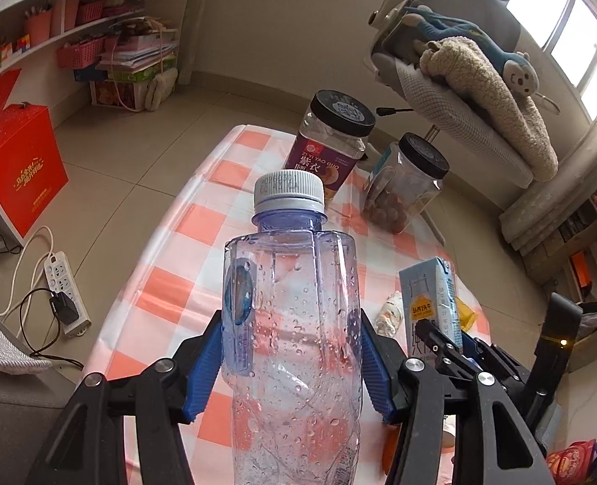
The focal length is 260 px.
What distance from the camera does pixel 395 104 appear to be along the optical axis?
3.427 feet

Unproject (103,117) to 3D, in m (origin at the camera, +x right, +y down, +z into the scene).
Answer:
(-0.824, -0.548, 0.764)

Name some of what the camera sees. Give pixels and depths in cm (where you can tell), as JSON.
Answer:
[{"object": "water bottle", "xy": [291, 343]}, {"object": "bench", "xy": [195, 243], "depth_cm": 31.3}]

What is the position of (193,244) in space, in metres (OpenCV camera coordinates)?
(-0.135, 0.002, 0.311)

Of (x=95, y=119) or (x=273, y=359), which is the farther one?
(x=95, y=119)

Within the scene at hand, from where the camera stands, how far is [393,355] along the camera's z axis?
82mm

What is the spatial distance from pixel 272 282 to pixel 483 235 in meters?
1.491

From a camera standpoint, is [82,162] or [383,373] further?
[82,162]

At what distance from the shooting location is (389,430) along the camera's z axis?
0.805 feet

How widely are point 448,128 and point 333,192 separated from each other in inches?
10.54

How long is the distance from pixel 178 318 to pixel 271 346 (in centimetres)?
21.5

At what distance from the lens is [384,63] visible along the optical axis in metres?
0.523

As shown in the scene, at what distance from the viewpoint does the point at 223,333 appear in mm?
94

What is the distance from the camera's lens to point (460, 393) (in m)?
0.062

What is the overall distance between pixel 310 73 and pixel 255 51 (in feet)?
0.903

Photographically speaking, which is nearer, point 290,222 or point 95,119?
point 290,222

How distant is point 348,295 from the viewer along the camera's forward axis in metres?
0.092

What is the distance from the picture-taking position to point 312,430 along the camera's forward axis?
0.243 ft
